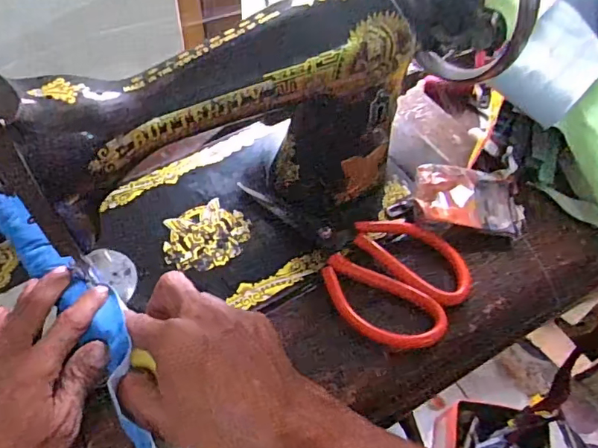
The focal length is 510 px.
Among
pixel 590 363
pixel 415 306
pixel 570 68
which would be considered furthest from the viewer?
pixel 590 363

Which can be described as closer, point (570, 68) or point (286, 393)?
point (286, 393)

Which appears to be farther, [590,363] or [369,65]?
[590,363]

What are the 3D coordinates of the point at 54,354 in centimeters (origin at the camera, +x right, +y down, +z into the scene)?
(-16.5, 8.8, 33.1)

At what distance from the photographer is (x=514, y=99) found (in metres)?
0.465

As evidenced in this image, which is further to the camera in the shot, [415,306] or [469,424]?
[469,424]

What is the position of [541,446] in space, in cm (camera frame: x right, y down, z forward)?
(42.5, 39.4, 92.7)

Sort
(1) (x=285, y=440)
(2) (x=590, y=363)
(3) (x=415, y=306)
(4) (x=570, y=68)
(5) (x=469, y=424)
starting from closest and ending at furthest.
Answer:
(1) (x=285, y=440) < (3) (x=415, y=306) < (4) (x=570, y=68) < (5) (x=469, y=424) < (2) (x=590, y=363)

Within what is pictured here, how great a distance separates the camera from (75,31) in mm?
471

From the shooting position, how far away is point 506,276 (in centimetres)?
42.1

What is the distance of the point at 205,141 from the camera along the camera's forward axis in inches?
19.67

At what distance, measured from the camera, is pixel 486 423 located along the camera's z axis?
3.168 ft

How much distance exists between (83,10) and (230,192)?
21.4 cm

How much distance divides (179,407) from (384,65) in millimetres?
251

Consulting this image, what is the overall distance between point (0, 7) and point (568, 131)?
0.489m

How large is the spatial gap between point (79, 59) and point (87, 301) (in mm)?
251

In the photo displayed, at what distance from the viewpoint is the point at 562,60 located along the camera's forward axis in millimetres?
452

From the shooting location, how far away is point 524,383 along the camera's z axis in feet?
3.642

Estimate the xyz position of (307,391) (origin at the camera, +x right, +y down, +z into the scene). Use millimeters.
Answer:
(4, 101, 305)

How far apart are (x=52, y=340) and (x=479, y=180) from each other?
365mm

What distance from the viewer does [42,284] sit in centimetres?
37.3

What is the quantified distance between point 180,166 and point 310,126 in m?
0.136

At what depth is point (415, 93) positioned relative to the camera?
1.811 ft
